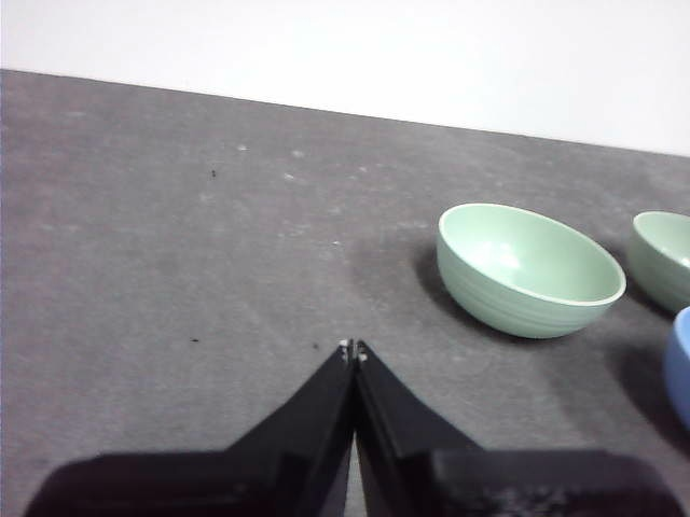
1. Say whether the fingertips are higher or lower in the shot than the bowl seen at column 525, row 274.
Lower
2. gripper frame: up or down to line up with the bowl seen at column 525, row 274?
Down
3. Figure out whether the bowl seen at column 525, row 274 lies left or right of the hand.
Right
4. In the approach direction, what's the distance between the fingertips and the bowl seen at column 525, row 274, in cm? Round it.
27 cm
